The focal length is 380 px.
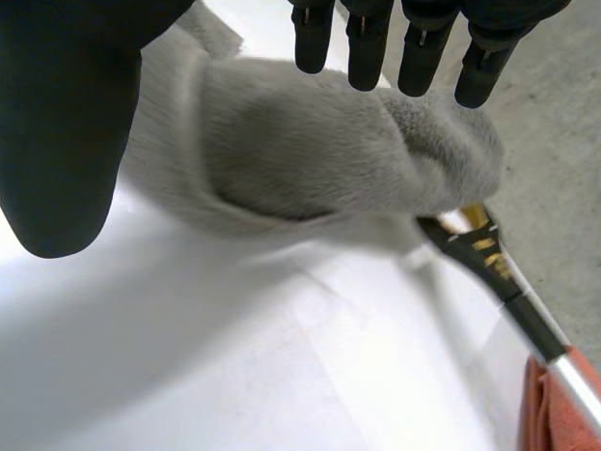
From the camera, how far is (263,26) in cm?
47.5

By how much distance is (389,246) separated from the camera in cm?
38.3

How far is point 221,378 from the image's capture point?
19.5cm

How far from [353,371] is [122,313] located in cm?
15.7

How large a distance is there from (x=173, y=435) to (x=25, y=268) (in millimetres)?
97

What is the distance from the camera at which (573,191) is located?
0.597 m

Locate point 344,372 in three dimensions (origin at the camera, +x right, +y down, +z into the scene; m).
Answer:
(0.030, 0.098, 0.254)

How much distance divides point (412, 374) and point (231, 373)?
0.542 feet

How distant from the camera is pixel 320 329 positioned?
0.260m

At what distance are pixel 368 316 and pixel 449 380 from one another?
0.101 m

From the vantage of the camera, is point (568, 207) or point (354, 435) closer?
point (354, 435)

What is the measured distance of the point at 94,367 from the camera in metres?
0.159

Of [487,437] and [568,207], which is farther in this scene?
[568,207]

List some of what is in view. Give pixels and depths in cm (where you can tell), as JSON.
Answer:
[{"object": "orange towel", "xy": [559, 411], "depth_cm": 33.2}, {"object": "rod", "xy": [510, 295]}]

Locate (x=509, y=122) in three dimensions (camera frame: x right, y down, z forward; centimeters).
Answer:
(34.9, -17.2, 63.3)

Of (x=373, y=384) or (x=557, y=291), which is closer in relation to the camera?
(x=373, y=384)

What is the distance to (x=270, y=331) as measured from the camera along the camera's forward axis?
23.2cm

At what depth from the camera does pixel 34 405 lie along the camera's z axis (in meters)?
0.140
